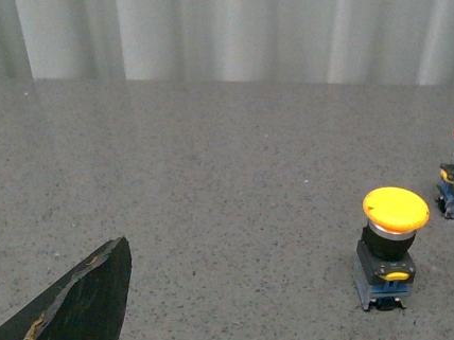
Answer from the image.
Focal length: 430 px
the yellow button at column 395, row 210 width (real) = 3.9 cm
the yellow button at column 395, row 210 depth (from camera) = 25.4 cm
